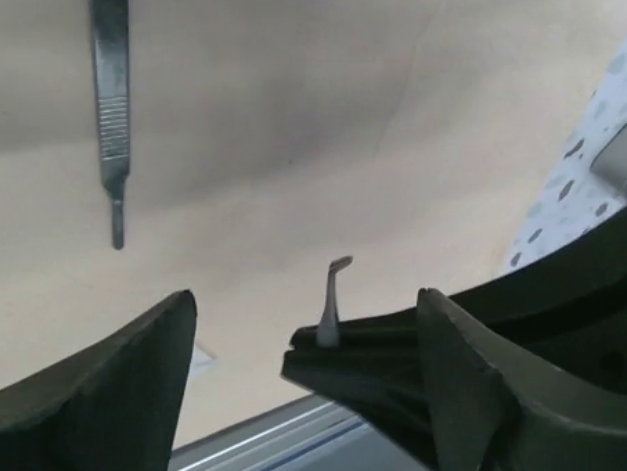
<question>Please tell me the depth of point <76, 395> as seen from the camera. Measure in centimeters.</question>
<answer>About 8.1 centimeters.</answer>
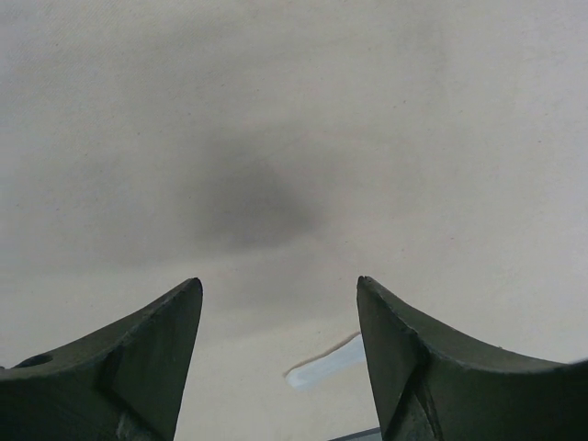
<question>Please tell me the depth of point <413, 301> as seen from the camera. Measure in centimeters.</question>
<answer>About 21.3 centimeters.</answer>
